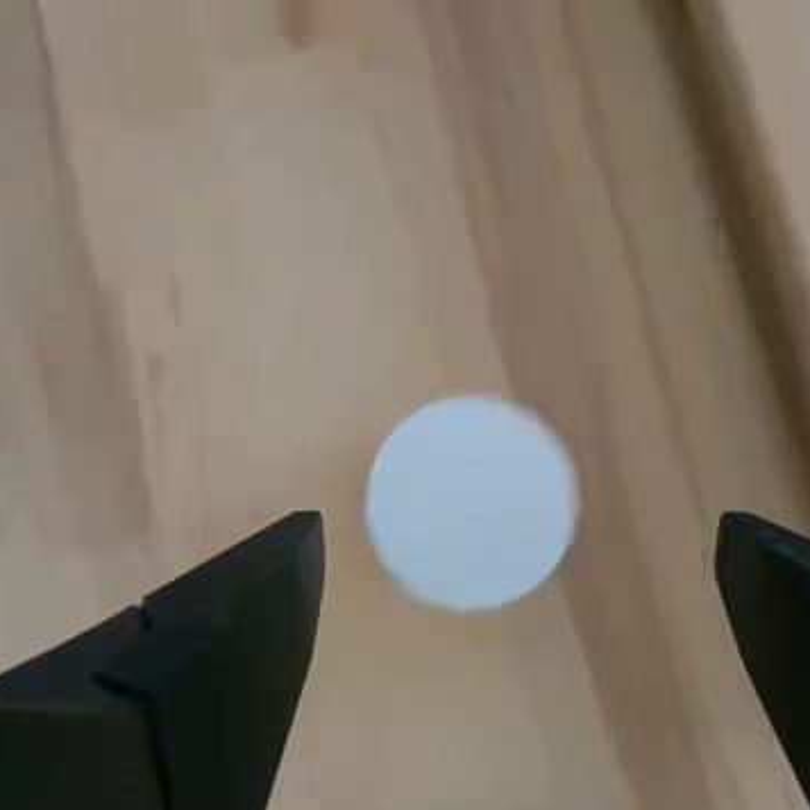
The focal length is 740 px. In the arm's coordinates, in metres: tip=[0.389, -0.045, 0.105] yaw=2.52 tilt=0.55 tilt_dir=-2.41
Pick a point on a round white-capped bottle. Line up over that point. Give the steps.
Round white-capped bottle: at (470, 500)
Where the gripper would land: (484, 543)
Gap right in the picture ≈ -0.003 m
Gap up in the picture ≈ 0.009 m
Picture right, in the arm's axes = (cos(yaw), sin(yaw)) = (cos(2.52), sin(2.52)) = (-0.813, 0.582)
Picture up, in the arm's axes = (-sin(yaw), cos(yaw)) = (-0.582, -0.813)
Move = gap right × picture right + gap up × picture up = -0.003 × (-0.813, 0.582) + 0.009 × (-0.582, -0.813) = (-0.003, -0.009) m
Goal = tip + move = (0.389, -0.045) + (-0.003, -0.009) = (0.386, -0.054) m
Length of the move = √((-0.003)² + (-0.009)²) = 0.009 m
Lined up before the move (within 0.02 m)? 0.009 < 0.02, so yes
